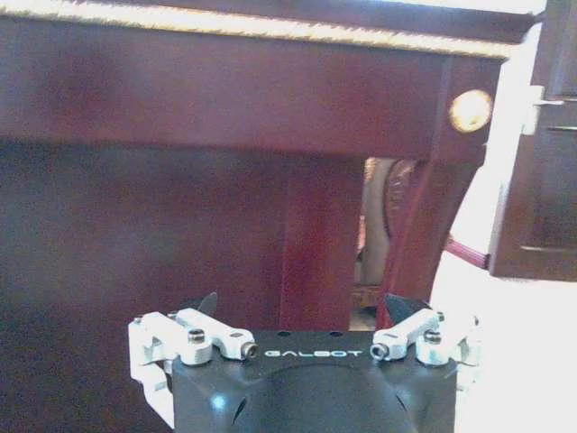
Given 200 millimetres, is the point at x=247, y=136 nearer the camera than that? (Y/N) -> N
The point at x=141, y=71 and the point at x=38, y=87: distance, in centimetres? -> 9.9 centimetres
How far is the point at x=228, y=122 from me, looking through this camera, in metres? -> 0.367 metres
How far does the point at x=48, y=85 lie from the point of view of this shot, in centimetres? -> 33.6 centimetres
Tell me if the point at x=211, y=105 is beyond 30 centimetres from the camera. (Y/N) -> Y
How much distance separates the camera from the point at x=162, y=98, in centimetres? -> 35.1 centimetres
